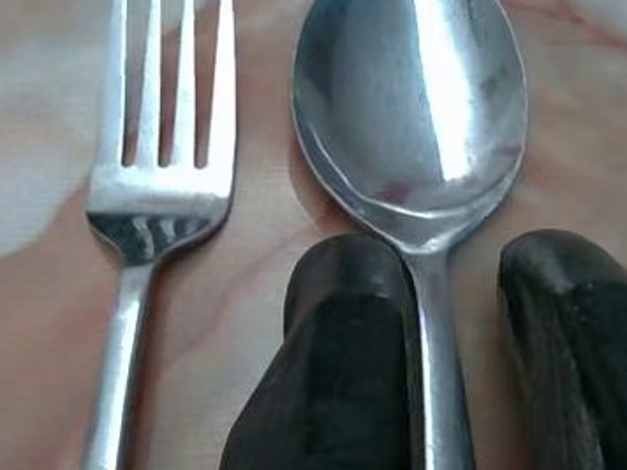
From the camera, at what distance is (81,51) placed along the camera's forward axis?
0.146 metres

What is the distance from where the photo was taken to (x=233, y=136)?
0.397 ft

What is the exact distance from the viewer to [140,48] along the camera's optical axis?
0.144m

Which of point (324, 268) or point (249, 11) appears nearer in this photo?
point (324, 268)

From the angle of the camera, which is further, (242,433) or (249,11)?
(249,11)

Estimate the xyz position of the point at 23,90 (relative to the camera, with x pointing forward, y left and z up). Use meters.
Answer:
(0.139, 0.055, 0.027)

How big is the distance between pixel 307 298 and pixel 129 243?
3.0 centimetres

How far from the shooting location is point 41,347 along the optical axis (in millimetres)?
106

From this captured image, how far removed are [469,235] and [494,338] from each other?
0.76 inches

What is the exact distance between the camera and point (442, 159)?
0.121 meters

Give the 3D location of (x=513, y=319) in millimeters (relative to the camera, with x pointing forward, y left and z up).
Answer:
(95, -27, -12)

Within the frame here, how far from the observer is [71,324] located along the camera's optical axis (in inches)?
4.27

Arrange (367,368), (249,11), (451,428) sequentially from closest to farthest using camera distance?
(367,368) < (451,428) < (249,11)

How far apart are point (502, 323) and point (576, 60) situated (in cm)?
7.4

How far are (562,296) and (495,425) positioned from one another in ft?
0.083

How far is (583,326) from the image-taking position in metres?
0.071

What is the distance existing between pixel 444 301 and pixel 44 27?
10.2 centimetres

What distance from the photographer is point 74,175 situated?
0.126 metres

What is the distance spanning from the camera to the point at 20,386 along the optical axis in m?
0.102

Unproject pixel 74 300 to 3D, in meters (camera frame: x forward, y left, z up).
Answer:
(0.111, 0.037, -0.010)

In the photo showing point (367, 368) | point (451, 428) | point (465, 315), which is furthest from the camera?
point (465, 315)

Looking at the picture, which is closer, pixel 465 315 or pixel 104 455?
pixel 104 455

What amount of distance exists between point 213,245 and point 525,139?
0.194 ft
